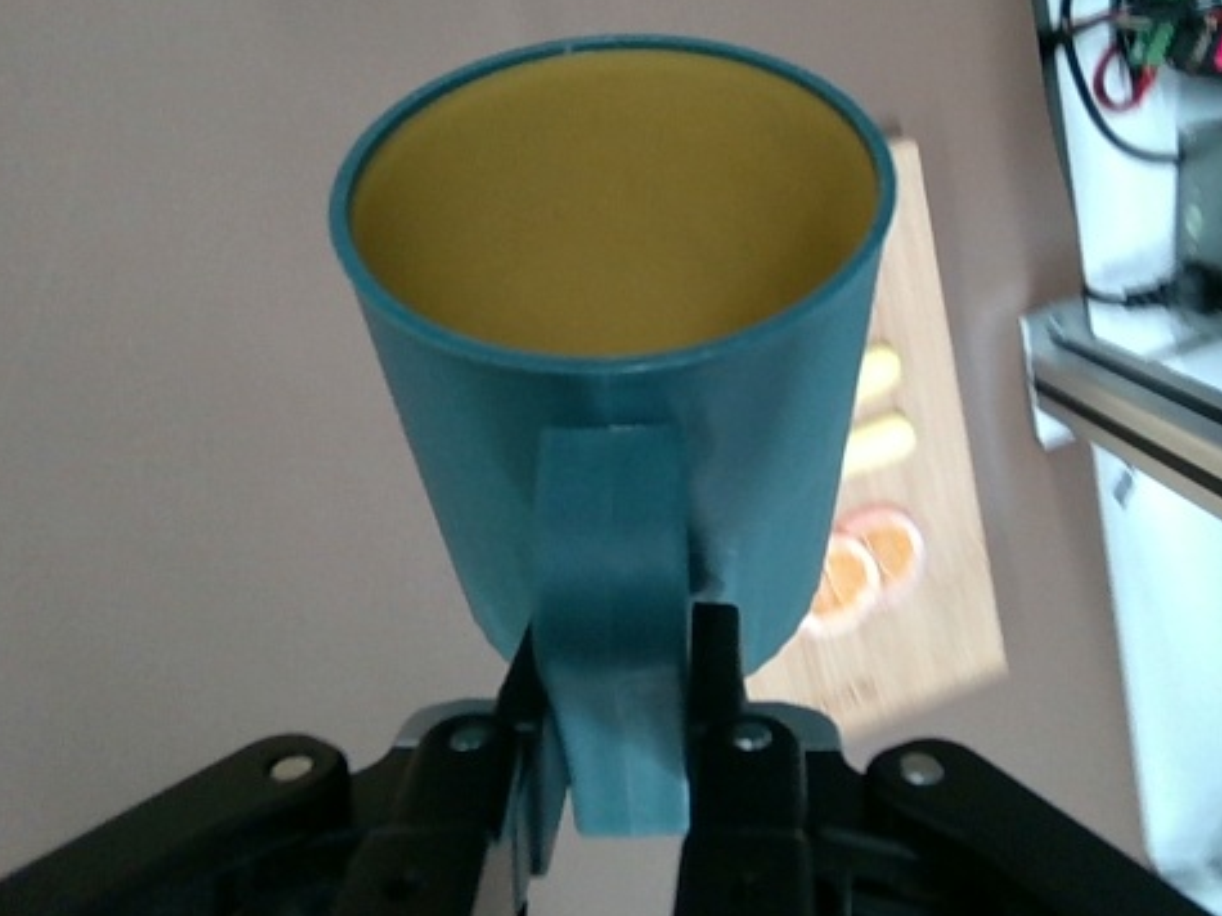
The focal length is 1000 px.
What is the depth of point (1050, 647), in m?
0.63
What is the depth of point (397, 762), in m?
0.12
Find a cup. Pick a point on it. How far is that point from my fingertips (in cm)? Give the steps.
Where the fingertips would meet: pixel (632, 702), depth ≈ 16.4 cm
Cup: pixel (611, 238), depth ≈ 19.4 cm
Forward = object depth − fingertip depth = 19.4 − 16.4 = 3.0 cm
Right of the fingertips ≈ -0.6 cm
Down from the fingertips ≈ -7.9 cm
Distance = √(forward² + right² + down²) = √(3.0² + (-0.6)² + (-7.9)²) = 8.5 cm
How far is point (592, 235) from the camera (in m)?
0.19
